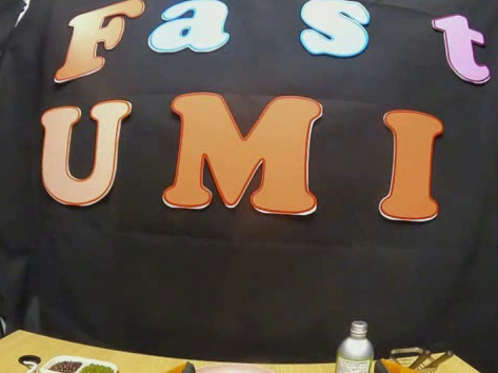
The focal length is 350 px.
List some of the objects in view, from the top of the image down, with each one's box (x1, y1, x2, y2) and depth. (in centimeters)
- purple letter: [432, 15, 490, 84]; 80.2 cm
- orange letter: [163, 93, 322, 215]; 79.2 cm
- orange letter: [41, 100, 131, 207]; 81.2 cm
- orange letter: [379, 110, 442, 222]; 81.1 cm

